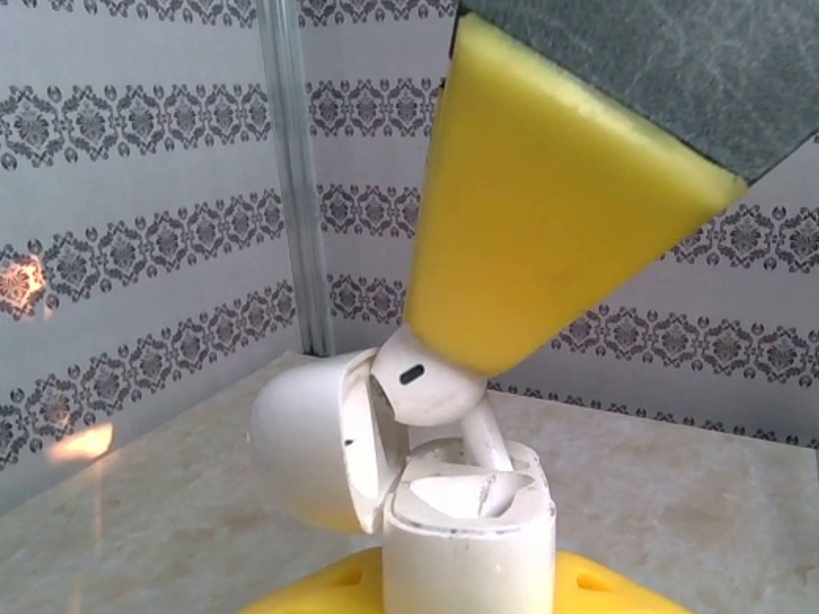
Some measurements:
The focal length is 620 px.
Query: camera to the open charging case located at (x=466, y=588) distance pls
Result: Estimated at 74 millimetres.
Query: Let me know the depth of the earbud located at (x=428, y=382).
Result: Close to 88 millimetres.
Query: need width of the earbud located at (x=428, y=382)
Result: It measures about 16 millimetres.
